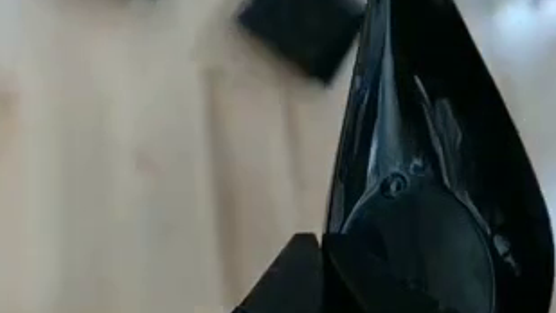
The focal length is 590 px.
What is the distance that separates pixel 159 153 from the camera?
28.2 cm

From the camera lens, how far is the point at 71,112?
0.888ft

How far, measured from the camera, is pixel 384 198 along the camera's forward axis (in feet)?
0.37

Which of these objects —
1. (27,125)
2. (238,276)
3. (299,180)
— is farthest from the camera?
(299,180)

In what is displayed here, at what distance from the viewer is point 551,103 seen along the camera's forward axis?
1.276ft

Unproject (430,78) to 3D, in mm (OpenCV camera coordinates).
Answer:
(30, -15, 116)

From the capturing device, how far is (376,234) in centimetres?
11.2

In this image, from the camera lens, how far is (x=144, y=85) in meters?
0.29

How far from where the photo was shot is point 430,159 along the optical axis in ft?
0.38

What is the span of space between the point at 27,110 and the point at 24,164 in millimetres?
25

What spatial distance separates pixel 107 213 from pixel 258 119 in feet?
0.29

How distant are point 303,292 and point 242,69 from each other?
239mm

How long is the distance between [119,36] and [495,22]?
24.3cm

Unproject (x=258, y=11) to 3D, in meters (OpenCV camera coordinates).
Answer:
(-0.010, -0.076, 0.309)

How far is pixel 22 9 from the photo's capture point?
273 mm

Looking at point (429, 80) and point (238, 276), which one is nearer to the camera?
point (429, 80)

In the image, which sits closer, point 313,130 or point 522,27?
point 313,130
